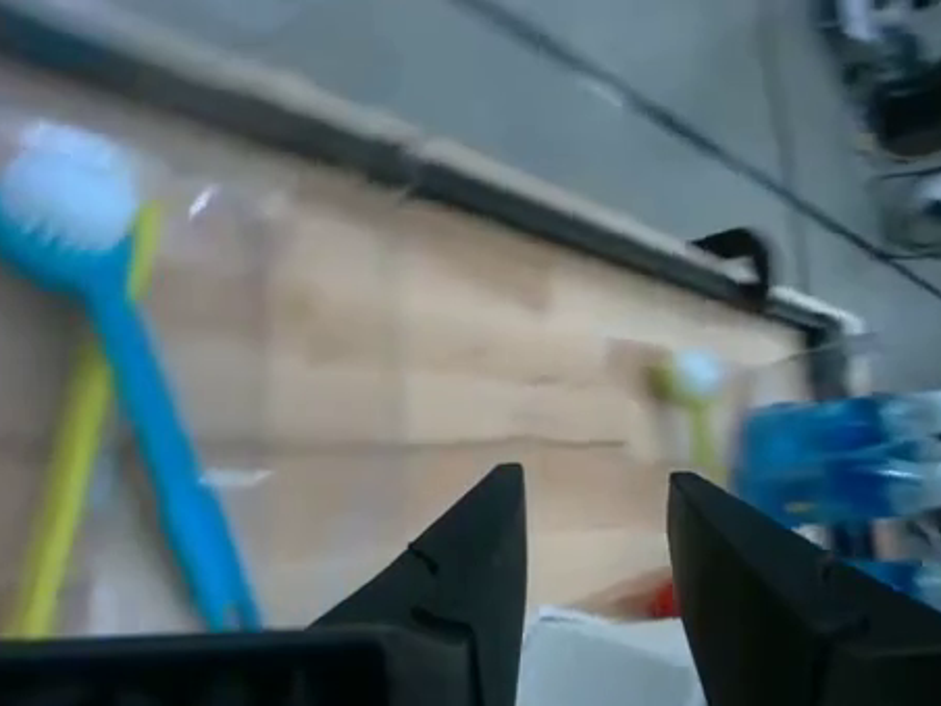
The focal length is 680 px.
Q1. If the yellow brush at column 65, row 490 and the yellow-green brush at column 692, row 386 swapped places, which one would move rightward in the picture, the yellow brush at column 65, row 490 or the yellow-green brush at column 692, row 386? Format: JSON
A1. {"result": "the yellow brush"}

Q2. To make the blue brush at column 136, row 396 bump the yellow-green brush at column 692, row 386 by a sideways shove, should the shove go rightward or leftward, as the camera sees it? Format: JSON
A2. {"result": "rightward"}

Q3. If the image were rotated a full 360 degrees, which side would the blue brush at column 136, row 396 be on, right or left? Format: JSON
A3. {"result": "left"}

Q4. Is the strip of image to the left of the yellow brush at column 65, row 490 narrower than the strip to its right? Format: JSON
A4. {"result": "yes"}

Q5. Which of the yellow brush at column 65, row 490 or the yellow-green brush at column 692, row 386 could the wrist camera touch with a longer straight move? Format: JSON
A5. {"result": "the yellow-green brush"}

